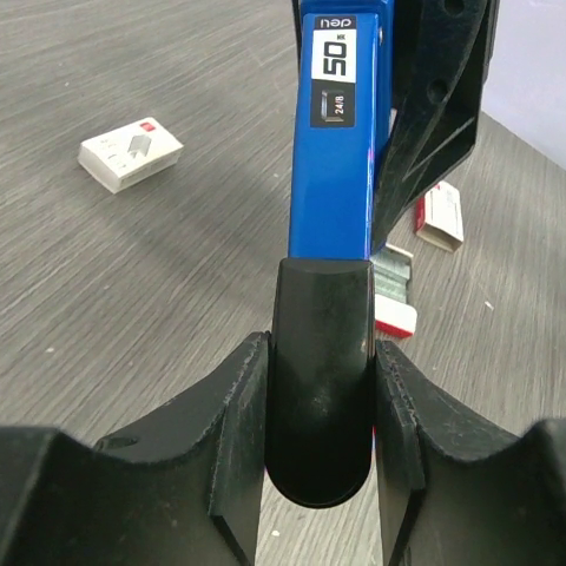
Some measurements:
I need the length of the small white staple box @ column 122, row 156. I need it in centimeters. 5.7 cm
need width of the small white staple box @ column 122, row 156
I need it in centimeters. 3.4 cm
